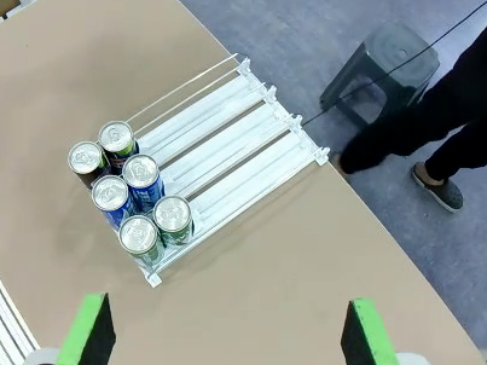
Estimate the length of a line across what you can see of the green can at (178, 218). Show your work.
True size ≈ 4.9 cm
Edge pixels: (156, 224), (191, 216)
Size in pixels = √((191 − 156)² + (224 − 216)²) = 36 px
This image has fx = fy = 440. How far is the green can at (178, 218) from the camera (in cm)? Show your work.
Distance from the camera = focal length × true size / size in pixels = 440 × 4.9 / 36 = 59.9 cm
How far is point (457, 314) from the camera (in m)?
1.592
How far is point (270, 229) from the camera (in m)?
0.727
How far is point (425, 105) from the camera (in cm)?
118.3
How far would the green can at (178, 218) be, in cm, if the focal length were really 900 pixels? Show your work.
Distance from the camera = focal length × true size / size in pixels = 900 × 4.9 / 36 = 122.5 cm
